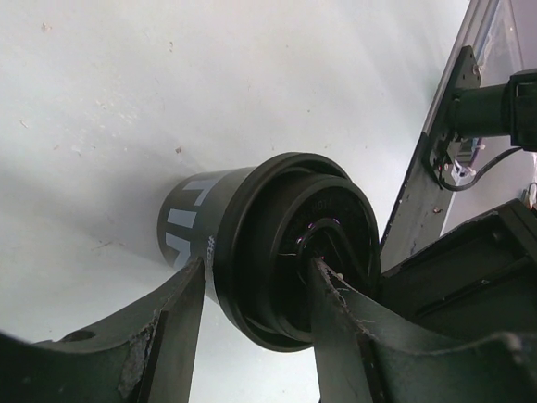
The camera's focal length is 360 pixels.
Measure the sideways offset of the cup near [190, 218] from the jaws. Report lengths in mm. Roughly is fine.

29 to the left

